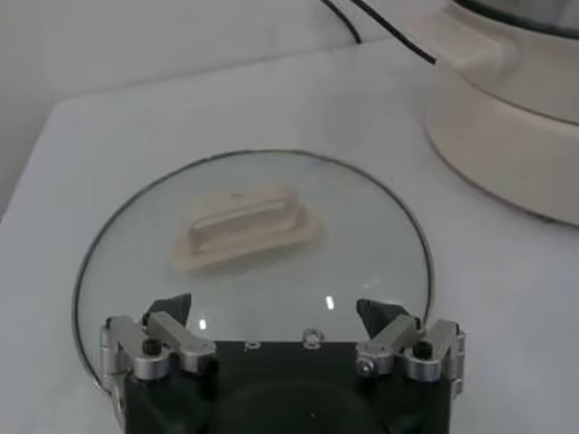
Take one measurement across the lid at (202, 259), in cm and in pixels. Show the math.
Physical size ≈ 28.5 cm
Opposite edges: (80, 276), (419, 230)
Size in pixels = sqrt((419 - 80)^2 + (276 - 230)^2) = 342 px
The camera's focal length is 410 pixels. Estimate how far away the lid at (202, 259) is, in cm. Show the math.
Depth = focal length * physical size / size in pixels = 410 * 28.5 / 342 = 34.2 cm
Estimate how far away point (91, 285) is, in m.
0.338
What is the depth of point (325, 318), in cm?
29.2
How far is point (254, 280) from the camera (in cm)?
32.0
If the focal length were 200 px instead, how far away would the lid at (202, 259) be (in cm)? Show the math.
Depth = focal length * physical size / size in pixels = 200 * 28.5 / 342 = 16.7 cm
